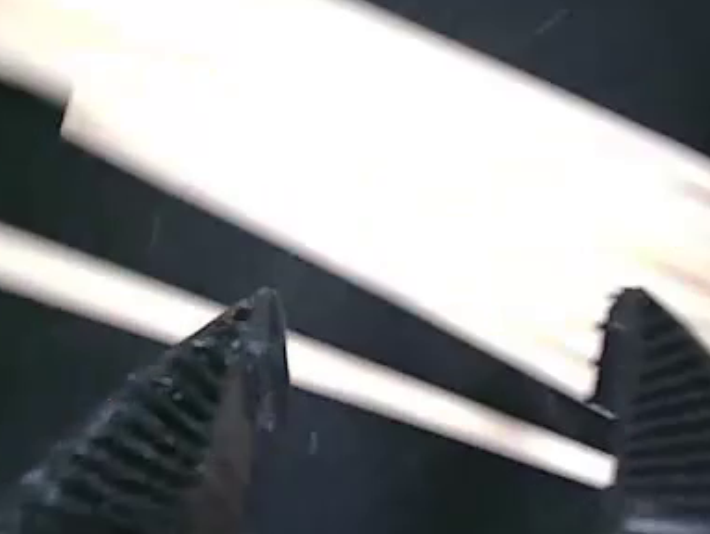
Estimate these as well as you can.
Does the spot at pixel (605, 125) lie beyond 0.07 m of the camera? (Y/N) Y
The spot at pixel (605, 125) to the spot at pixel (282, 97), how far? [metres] 0.060 m
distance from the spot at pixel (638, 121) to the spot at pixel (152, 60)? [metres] 0.089 m
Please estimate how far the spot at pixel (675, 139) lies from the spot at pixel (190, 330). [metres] 0.097 m
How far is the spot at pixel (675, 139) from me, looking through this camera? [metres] 0.157 m
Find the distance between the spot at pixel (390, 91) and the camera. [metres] 0.148 m
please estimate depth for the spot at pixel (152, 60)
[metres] 0.142 m
